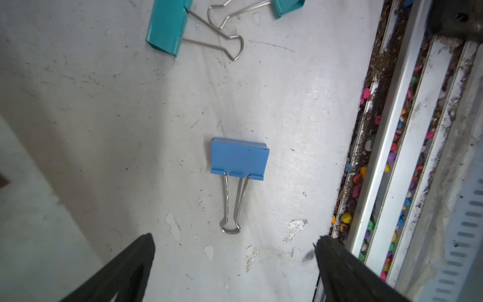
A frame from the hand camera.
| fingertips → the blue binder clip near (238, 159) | 70 millimetres |
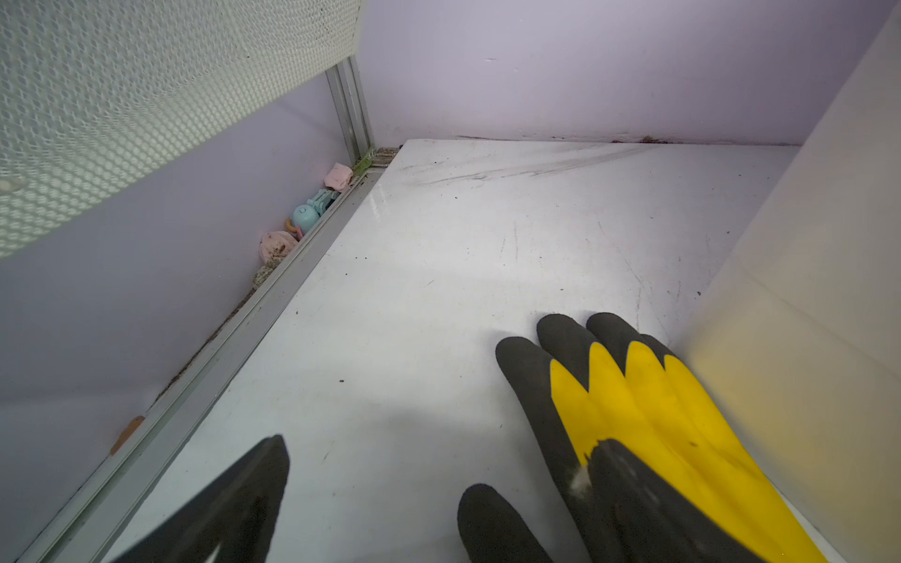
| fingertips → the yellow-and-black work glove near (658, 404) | 117 millimetres |
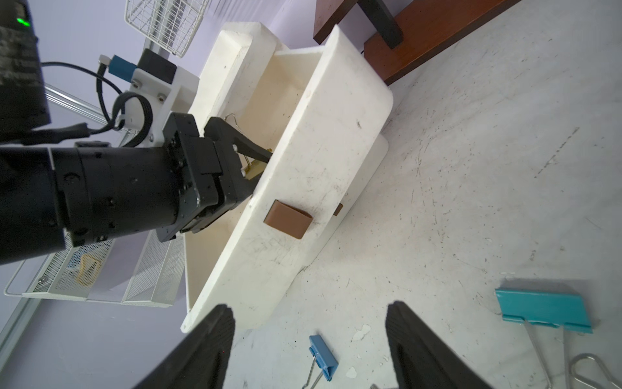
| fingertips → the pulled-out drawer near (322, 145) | 114 millimetres |
